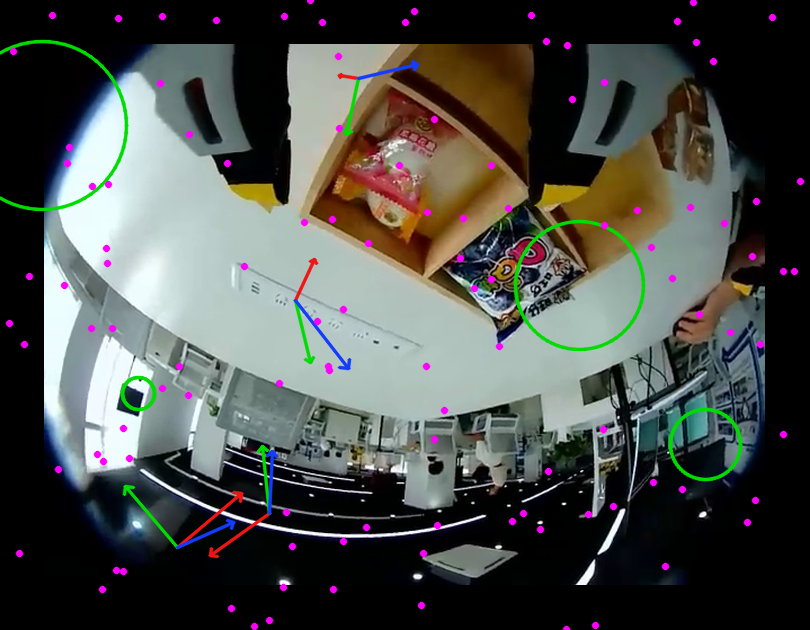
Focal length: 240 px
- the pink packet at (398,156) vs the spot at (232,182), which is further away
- The pink packet at (398,156).
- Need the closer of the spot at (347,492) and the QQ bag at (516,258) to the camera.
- The QQ bag at (516,258).
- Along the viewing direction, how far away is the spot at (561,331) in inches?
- Roughly 12.0 in.
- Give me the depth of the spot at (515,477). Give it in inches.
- Roughly 165.1 in.
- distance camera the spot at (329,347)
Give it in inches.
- Roughly 15.8 in.
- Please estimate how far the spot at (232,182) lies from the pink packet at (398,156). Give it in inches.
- Roughly 3.4 in.
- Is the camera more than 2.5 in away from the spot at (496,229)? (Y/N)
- Y.
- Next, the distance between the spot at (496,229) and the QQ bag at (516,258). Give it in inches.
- Roughly 1.0 in.
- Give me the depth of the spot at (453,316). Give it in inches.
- Roughly 11.6 in.
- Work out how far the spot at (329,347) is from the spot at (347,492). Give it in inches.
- Roughly 233.2 in.
